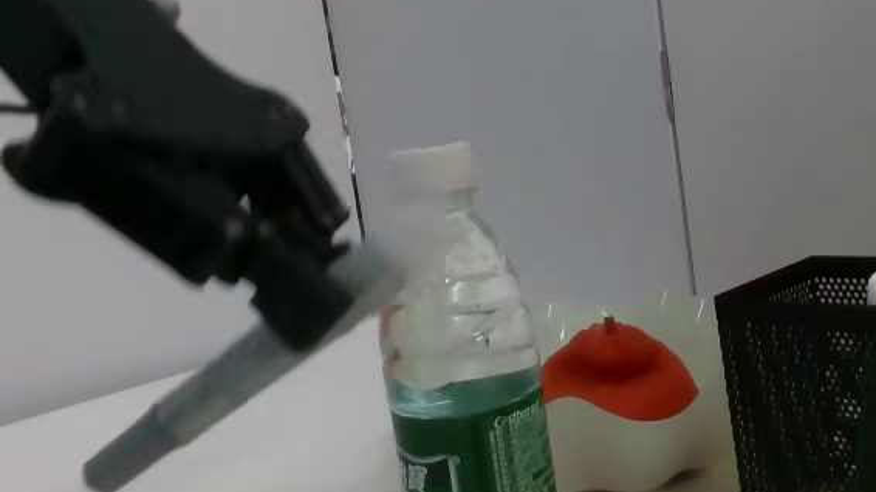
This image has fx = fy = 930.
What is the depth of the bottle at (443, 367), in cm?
34.2
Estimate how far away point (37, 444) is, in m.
0.661
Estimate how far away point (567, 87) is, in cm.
68.8
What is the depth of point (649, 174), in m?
0.645
